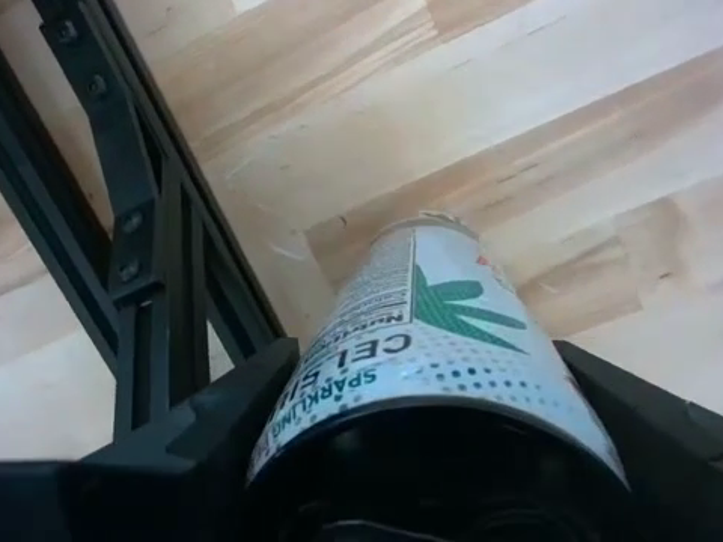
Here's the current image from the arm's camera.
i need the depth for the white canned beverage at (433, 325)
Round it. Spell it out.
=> Seven centimetres
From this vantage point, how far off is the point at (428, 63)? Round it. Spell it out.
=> Nineteen centimetres
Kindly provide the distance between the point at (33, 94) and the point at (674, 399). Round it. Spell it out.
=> Twenty-six centimetres
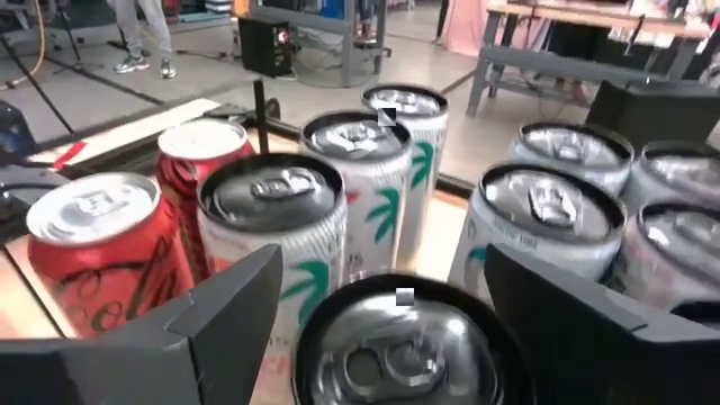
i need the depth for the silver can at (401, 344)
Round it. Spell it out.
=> Nine centimetres
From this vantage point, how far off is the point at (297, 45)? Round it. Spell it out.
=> Three hundred thirty centimetres
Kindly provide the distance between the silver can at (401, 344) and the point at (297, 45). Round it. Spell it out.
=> Three hundred fifty-six centimetres
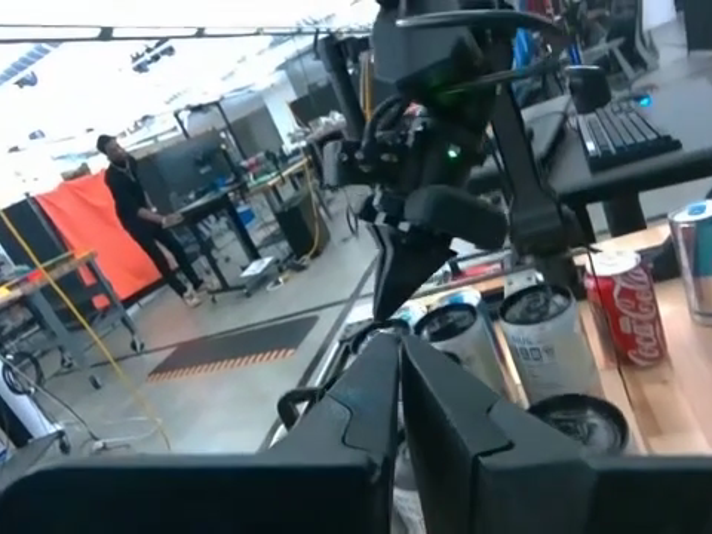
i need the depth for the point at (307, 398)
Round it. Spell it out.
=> Seventy-one centimetres
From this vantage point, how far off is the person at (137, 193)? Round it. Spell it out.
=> Four hundred thirty-three centimetres
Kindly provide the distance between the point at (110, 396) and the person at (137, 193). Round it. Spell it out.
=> One hundred eighty-two centimetres
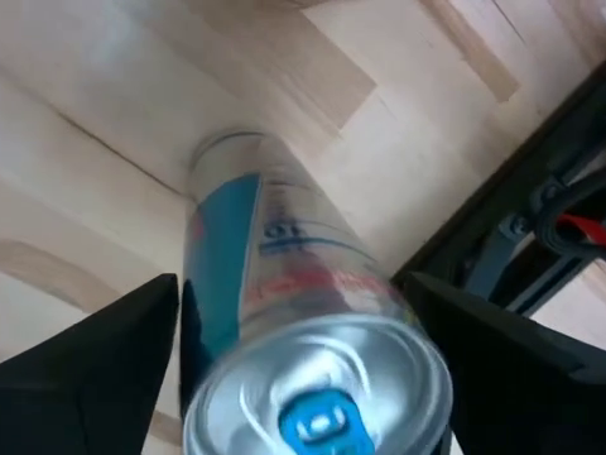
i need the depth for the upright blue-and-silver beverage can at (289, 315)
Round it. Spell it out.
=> Seven centimetres
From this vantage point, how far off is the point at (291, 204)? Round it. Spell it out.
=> Eleven centimetres
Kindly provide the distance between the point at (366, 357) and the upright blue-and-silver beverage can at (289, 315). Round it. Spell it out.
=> Two centimetres
